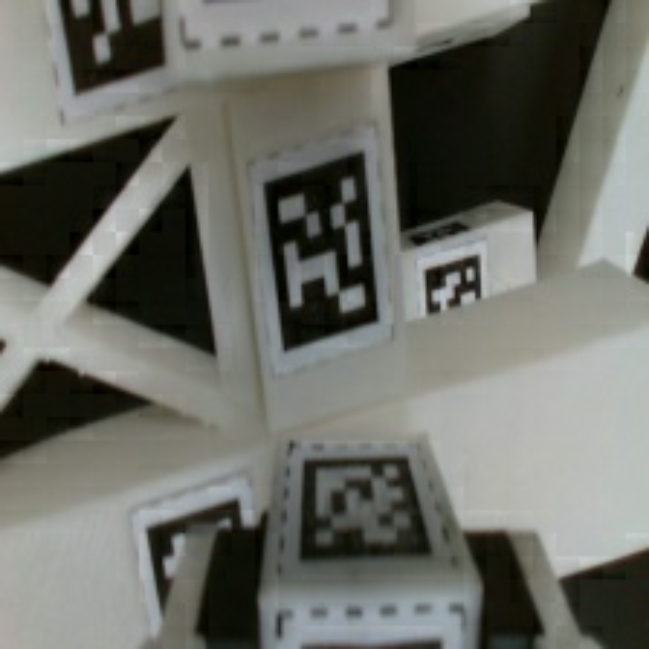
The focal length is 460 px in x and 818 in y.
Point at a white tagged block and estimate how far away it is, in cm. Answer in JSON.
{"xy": [366, 546], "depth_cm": 6.7}
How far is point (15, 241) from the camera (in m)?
0.185
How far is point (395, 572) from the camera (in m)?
0.063
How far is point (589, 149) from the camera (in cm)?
17.3
